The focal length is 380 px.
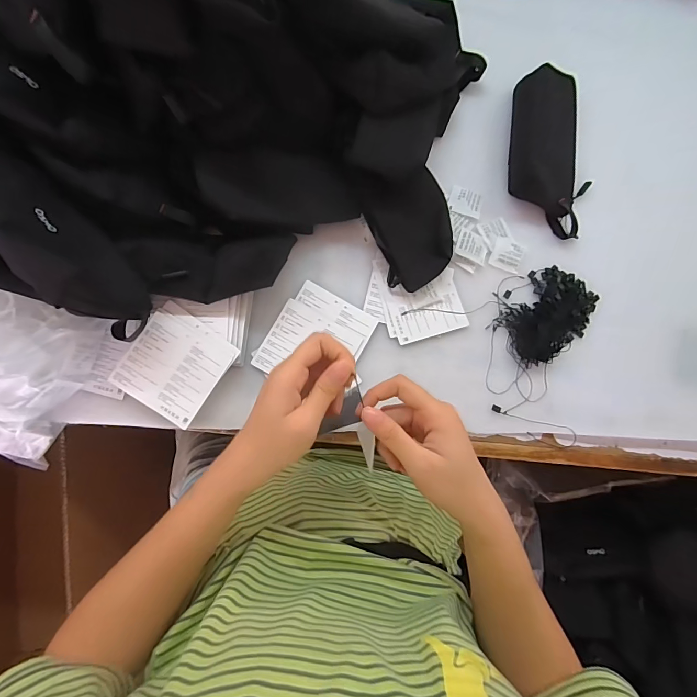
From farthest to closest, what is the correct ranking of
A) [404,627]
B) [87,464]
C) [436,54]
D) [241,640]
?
[87,464], [436,54], [404,627], [241,640]

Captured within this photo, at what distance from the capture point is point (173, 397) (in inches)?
15.91

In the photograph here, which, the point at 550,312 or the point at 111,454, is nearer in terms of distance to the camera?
the point at 550,312

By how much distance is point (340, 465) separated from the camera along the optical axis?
0.459 meters

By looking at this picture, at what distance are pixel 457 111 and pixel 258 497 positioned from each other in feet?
1.775

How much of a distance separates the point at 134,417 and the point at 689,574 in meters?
0.857

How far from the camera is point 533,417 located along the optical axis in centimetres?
44.9

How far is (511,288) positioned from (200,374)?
38.4cm

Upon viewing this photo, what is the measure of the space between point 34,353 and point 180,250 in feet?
0.577

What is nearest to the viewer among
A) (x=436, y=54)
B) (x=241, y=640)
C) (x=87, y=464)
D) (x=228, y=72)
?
(x=241, y=640)

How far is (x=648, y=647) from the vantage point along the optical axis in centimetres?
60.3

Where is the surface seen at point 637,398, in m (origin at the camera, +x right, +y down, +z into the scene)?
(0.365, 0.063, 0.479)

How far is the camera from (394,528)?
37.6 cm

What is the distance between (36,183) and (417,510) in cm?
49.6

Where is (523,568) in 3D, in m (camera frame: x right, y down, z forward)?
(0.138, 0.175, 0.300)

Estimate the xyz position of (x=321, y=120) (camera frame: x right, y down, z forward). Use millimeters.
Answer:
(-29, -247, 411)

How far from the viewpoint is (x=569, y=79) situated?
49.5cm

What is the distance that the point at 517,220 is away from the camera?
0.483 metres

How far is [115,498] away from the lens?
0.735 meters

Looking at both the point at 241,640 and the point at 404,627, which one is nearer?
the point at 241,640

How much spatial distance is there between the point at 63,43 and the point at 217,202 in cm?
16.1

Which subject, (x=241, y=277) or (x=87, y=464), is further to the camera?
(x=87, y=464)

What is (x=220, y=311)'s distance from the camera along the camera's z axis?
1.379 ft
